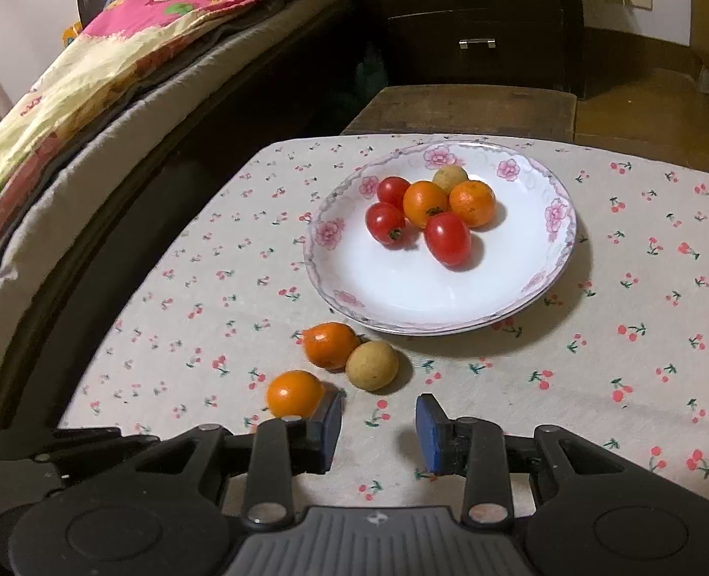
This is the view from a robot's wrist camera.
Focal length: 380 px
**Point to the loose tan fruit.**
x=372, y=365

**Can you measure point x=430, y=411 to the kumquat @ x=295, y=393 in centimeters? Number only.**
10.9

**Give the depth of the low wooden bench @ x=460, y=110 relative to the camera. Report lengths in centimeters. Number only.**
40.9

